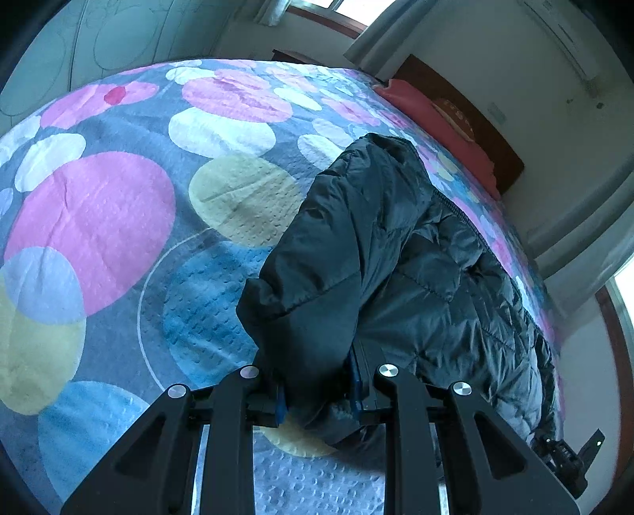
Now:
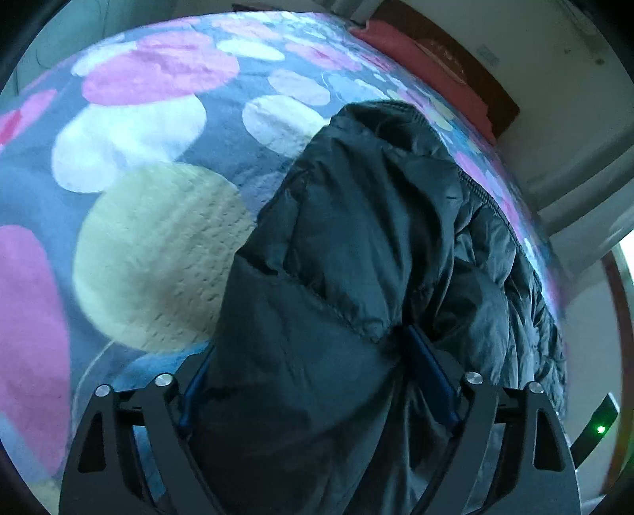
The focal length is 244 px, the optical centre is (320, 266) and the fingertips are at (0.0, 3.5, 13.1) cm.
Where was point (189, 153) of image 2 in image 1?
[267, 155]
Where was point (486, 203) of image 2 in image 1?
[456, 214]
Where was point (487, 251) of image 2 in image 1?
[450, 241]
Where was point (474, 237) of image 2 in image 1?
[441, 231]
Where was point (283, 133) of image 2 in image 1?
[322, 158]
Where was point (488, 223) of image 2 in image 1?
[454, 225]
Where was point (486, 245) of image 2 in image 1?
[449, 237]
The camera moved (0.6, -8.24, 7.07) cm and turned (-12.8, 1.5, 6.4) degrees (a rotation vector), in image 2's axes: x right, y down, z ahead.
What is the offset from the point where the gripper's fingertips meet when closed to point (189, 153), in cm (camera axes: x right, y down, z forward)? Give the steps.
Match in image 1: (267, 155)
Lens distortion: noticeable, but triangulation still works here
With the camera's turn undone = (267, 155) rotated by (12.8, -1.5, -6.4) degrees = (235, 88)
Parallax in y = 88 - 153 = -65 px
Pixels from centre = 88 - 266 = -178 px
Depth = (focal length × move down - pixels from centre × move ahead) / parallax = (244 × (-8.24) - (-178) × 7.07) / (-65) = (-2010.56 - (-1258.46)) / (-65) = -752.1 / (-65) = 11.6 cm
Right of the camera ≈ -7.7 cm
Down from the camera ≈ -6.6 cm
Offset = (right, down, depth) - fingertips = (-7.7, -6.6, 11.6) - (0.0, 3.5, 13.1) = (-7.7, -10.1, -1.5) cm
Would closing now pinch that exact spot? no
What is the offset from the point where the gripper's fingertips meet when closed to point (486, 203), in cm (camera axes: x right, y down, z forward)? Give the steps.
Match in image 1: (456, 214)
Lens distortion: noticeable, but triangulation still works here
With the camera's turn undone = (456, 214) rotated by (12.8, -1.5, -6.4) degrees = (449, 138)
Parallax in y = 138 - 203 = -65 px
Pixels from centre = 138 - 266 = -128 px
Depth = (focal length × move down - pixels from centre × move ahead) / parallax = (244 × (-8.24) - (-128) × 7.07) / (-65) = (-2010.56 - (-904.96)) / (-65) = -1105.6 / (-65) = 17.0 cm
Right of the camera ≈ 14.4 cm
Down from the camera ≈ -5.4 cm
Offset = (right, down, depth) - fingertips = (14.4, -5.4, 17.0) - (0.0, 3.5, 13.1) = (14.4, -8.9, 3.9) cm
Would closing now pinch that exact spot? no
